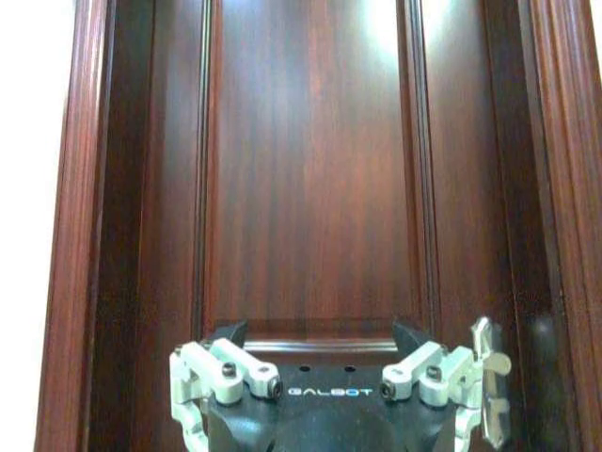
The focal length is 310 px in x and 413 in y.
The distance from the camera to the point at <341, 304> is 54.4 centimeters.
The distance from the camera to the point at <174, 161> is 62.4 centimeters.
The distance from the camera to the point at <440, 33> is 57.1 centimeters.
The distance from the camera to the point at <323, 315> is 54.7 centimeters.
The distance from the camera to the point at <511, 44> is 49.8 centimeters.
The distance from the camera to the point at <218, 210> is 60.4 centimeters.
